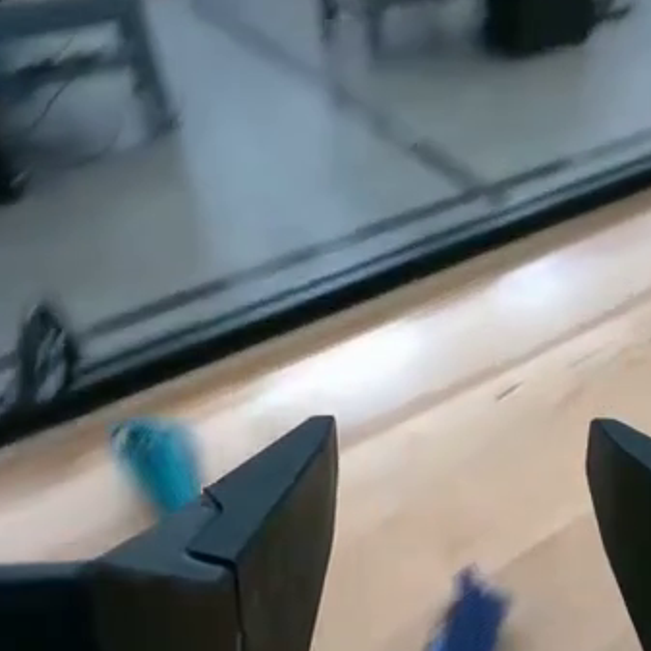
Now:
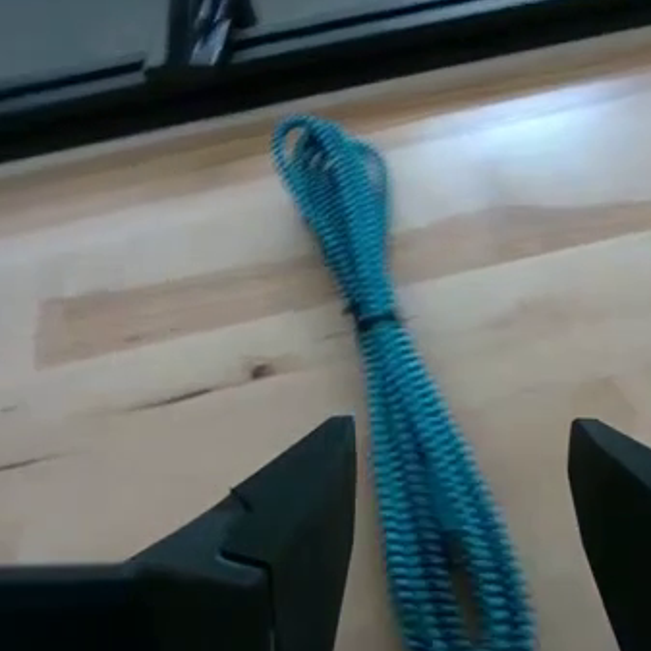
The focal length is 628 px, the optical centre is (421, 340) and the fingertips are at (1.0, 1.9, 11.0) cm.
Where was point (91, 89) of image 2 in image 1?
out of view
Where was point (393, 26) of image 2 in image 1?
[198, 337]
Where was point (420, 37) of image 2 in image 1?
[225, 338]
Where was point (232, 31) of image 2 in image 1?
[69, 368]
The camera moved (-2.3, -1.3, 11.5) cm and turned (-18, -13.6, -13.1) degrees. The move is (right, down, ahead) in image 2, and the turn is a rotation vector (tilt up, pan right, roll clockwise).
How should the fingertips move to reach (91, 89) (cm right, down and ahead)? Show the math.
In image 1: out of view, so can't triangulate
Depth by eye ≈ 22.9 cm
Right of the camera ≈ -12.2 cm
Down from the camera ≈ -9.3 cm
Offset = (right, down, depth) - fingertips = (-12.2, -9.3, 22.9) - (1.0, 1.9, 11.0) = (-13.2, -11.2, 11.9) cm
Is that point where the fingertips would close? no
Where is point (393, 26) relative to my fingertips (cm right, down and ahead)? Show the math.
In image 1: (198, 337)
Lens distortion: small
Without the rotation = (198, 337) rotated by (18, 13.6, 13.1) degrees = (376, 104)
Disparity in y = 104 - 26 = 78 px
Pixels from centre = 104 - 340 = -236 px
Depth = (focal length × move down - pixels from centre × move ahead) / disparity = (628 × (-1.3) - (-236) × 11.5) / 78 = (-816.4 - (-2714)) / 78 = 1897.6 / 78 = 24.3 cm
Right of the camera = (x - centre x) × depth / focal length = (393 - 421) × 24.3 / 628 = -1.1 cm
Down from the camera = (y - centre y) × depth / focal length = (26 - 340) × 24.3 / 628 = -12.2 cm
Offset = (right, down, depth) - fingertips = (-1.1, -12.2, 24.3) - (1.0, 1.9, 11.0) = (-2.1, -14.1, 13.3) cm
Is that point where the fingertips would close? no
